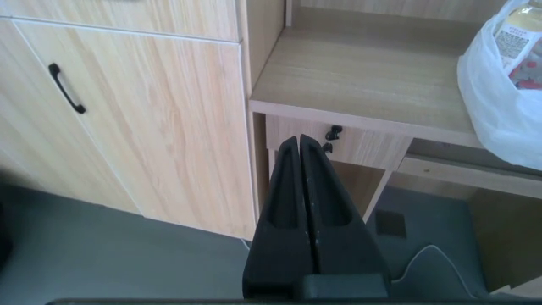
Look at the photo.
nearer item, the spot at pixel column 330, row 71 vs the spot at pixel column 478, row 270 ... the spot at pixel column 330, row 71
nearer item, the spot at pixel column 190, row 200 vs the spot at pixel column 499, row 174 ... the spot at pixel column 499, row 174
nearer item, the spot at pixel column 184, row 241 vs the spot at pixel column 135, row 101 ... the spot at pixel column 135, row 101
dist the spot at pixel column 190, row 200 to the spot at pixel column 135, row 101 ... 37.3 cm
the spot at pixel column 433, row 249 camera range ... 109.9 cm
